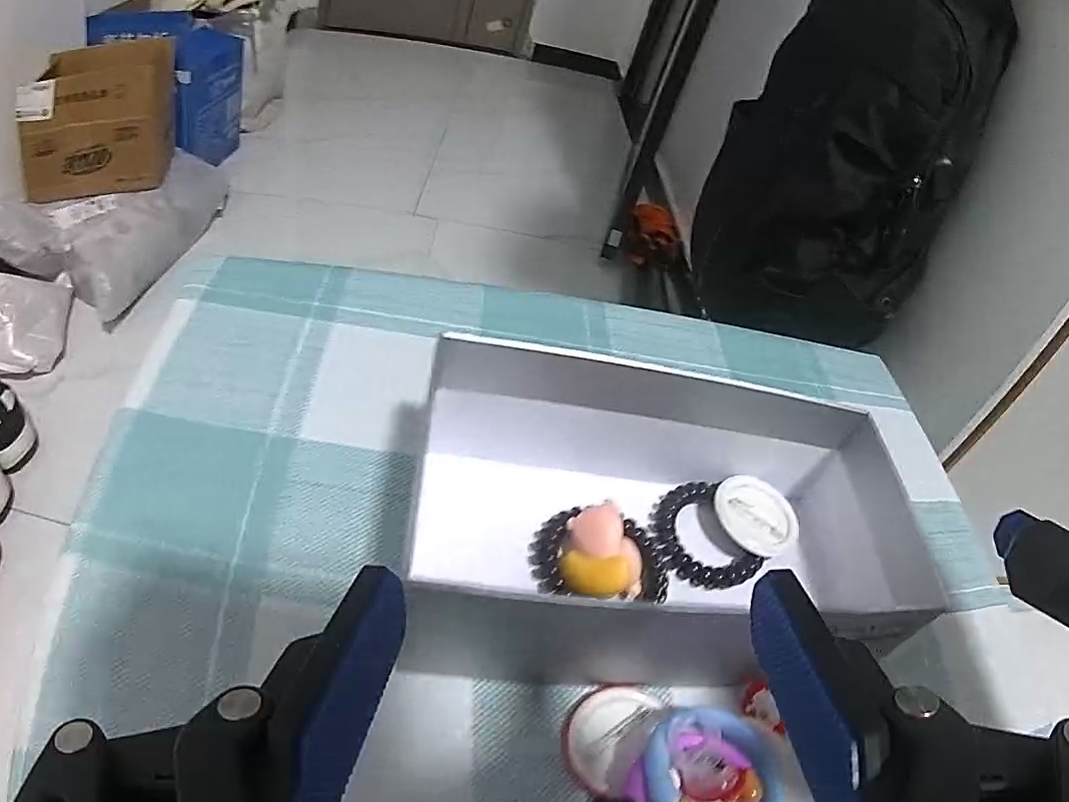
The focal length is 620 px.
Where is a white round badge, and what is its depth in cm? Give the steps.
Location: (757, 517)
Opposite edges: (721, 482), (787, 548)
Span in the image = √((787 − 721)² + (548 − 482)²) = 93 px
Physical span ≈ 4.1 cm
Depth = focal length × physical span / span in the image = 620 × 4.1 / 93 = 27.3 cm
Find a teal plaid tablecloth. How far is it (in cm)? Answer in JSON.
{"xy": [226, 507], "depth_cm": 20.3}
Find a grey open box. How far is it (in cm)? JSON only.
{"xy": [637, 386], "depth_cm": 23.0}
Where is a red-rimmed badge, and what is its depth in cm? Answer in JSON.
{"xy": [602, 732], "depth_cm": 18.7}
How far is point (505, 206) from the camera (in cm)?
126.6
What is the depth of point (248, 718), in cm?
6.8
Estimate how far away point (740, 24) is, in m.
1.006
